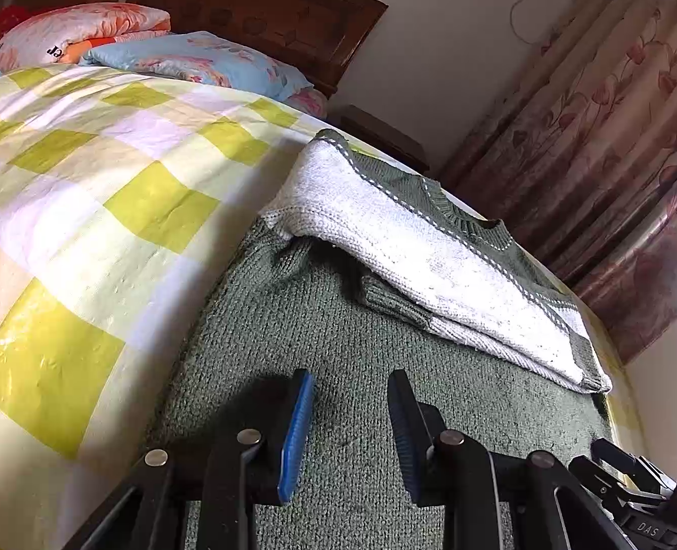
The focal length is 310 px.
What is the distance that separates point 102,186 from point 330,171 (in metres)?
0.152

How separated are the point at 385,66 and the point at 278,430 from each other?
66.32 inches

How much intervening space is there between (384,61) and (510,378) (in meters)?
1.612

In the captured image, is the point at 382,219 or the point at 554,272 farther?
the point at 554,272

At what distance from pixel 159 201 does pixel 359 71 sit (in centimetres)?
157.6

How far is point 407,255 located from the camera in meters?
0.193

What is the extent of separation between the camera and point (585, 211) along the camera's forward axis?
0.596 metres

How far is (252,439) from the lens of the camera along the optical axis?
0.071 m

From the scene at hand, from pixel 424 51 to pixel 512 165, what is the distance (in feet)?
2.561

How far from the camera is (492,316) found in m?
0.201

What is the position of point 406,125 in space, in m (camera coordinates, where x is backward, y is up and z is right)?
(-1.512, 0.813, 0.356)

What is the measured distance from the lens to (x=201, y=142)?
0.207 metres

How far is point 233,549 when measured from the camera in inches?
1.47

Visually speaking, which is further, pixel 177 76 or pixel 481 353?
pixel 177 76

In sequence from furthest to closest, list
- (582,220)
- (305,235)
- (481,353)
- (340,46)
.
(340,46) > (582,220) > (481,353) > (305,235)

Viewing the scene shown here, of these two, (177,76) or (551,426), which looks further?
(177,76)

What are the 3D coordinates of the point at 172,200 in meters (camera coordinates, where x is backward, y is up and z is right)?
(-0.161, 0.045, -0.098)

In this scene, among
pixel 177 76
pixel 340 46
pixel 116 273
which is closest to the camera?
pixel 116 273

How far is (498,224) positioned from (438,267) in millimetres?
229

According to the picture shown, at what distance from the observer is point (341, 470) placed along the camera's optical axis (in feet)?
0.334

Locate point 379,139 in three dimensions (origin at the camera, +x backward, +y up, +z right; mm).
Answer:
(-1292, 610, 178)

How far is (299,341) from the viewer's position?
0.133m

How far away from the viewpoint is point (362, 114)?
1.424m
